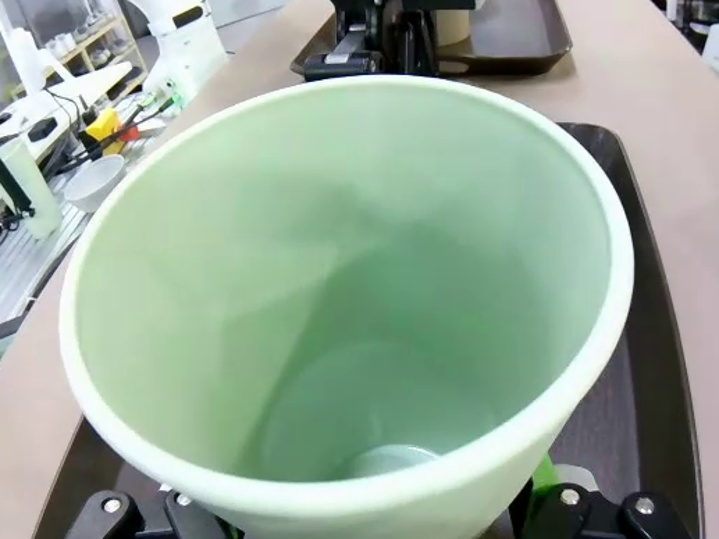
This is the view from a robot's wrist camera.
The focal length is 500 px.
Input: How far away does point (612, 470) sit from the point where this was shot? Answer in cm. Number only.
Output: 18
Input: If you measured from the camera, would point (547, 536) or point (452, 202) be closer?
Output: point (547, 536)
Input: Which of the two, point (476, 39) or point (679, 206), is further from the camera?
Output: point (476, 39)
Input: distance camera point (13, 479)
Answer in cm. Number only.
Output: 24
Input: What's the range from the camera to point (238, 220)? Answer in cm. Number only.
Output: 12
Input: Distance between point (612, 470) and point (679, 206) please
Answer in cm. Number only.
Output: 19
Input: Please estimate how far point (452, 202) lies from point (476, 39). Answer in cm. Number only.
Output: 48
Input: Could you work out the distance between point (13, 479) and point (238, 220)? Answer in cm. Number only.
Output: 27
